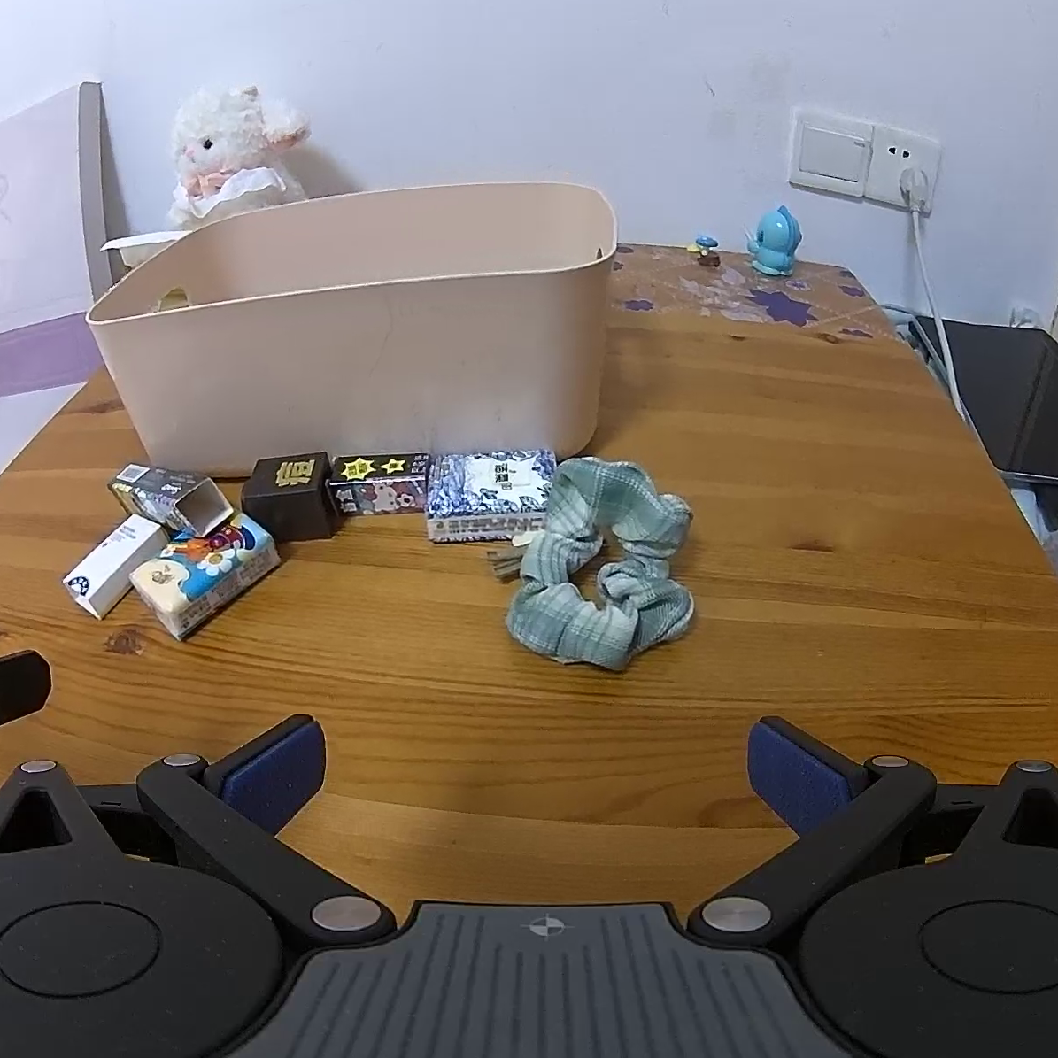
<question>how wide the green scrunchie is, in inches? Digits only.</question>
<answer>2.6</answer>
